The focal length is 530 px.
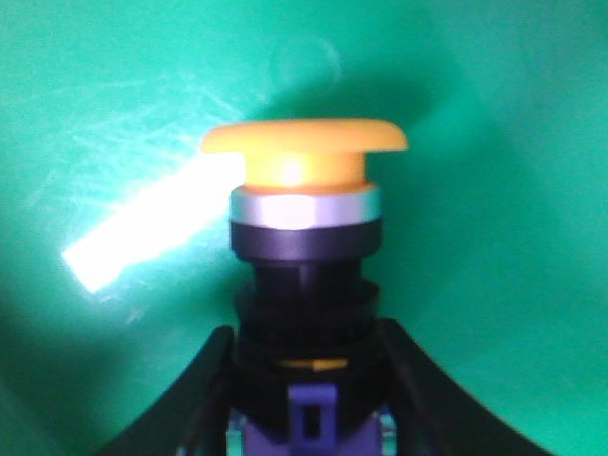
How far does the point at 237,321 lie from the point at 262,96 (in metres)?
0.057

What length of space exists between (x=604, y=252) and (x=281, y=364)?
0.092m

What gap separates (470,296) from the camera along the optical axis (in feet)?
0.452

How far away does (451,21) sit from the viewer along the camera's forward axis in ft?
0.401

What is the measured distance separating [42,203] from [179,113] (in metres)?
0.039

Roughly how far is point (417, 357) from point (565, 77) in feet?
0.257

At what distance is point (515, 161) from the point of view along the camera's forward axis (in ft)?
0.429

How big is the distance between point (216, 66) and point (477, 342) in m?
0.095

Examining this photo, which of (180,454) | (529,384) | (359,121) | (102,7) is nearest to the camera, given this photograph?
(180,454)

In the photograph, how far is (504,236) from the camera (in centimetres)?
13.5

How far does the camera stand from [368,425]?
0.076m

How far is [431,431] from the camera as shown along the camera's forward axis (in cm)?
7.4

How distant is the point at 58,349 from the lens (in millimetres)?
135

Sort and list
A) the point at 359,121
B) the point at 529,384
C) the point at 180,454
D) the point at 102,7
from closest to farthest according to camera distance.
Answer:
the point at 180,454 → the point at 359,121 → the point at 102,7 → the point at 529,384

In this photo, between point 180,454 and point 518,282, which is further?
point 518,282

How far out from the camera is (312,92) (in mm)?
124

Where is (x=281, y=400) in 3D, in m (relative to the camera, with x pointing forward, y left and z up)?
(0.089, 0.004, -0.028)

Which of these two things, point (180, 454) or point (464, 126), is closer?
point (180, 454)

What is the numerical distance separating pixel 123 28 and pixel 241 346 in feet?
0.248

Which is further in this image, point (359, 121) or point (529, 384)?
point (529, 384)

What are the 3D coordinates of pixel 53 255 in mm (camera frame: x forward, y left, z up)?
(131, 61, -7)

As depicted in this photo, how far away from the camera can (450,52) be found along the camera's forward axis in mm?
124

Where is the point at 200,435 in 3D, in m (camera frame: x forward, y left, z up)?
(0.074, 0.014, -0.028)
